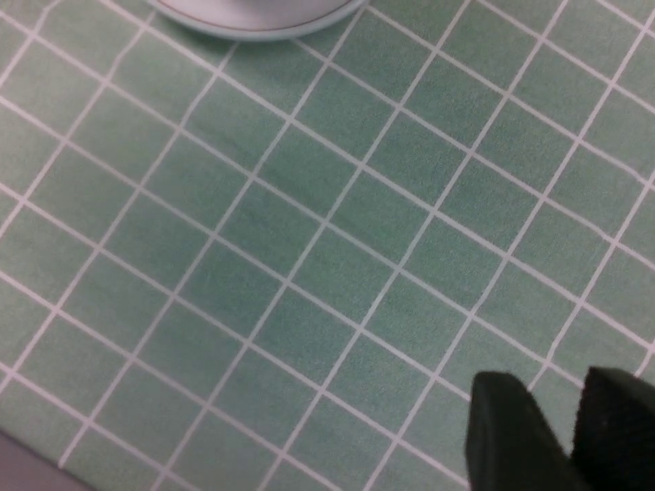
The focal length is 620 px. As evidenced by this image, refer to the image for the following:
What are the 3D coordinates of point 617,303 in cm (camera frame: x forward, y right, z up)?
(35.2, 16.4, -3.3)

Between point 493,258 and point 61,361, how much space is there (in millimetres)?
243

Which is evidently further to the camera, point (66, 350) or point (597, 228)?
point (597, 228)

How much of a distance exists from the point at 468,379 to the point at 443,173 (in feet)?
0.383

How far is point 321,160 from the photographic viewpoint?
35.0cm

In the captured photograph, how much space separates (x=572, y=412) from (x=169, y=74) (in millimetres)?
294

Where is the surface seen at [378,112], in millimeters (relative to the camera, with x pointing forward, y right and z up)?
(355, 29, 76)

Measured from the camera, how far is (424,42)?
0.360 m

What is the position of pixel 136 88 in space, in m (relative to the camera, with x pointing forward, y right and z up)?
(0.348, -0.107, 0.087)

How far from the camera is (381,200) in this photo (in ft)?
1.147

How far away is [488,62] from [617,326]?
6.62 inches

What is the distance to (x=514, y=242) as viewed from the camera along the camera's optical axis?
0.352m

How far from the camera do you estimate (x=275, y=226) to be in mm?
345

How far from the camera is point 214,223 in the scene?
0.343 m

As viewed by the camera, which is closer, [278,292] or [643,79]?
[278,292]

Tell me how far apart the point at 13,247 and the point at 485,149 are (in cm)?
26.7

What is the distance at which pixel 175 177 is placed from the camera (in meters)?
0.344

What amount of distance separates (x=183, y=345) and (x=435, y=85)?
204mm

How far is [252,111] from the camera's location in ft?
1.149

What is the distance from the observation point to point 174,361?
0.335 metres
